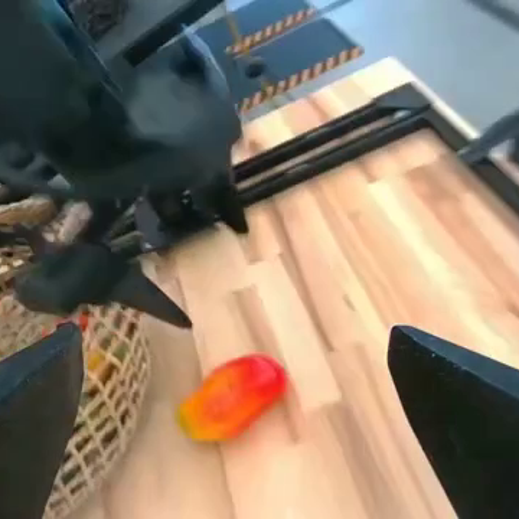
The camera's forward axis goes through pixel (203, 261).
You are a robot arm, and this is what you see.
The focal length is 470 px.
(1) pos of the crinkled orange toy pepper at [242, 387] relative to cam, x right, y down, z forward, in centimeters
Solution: (4.3, 12.1, 45.9)
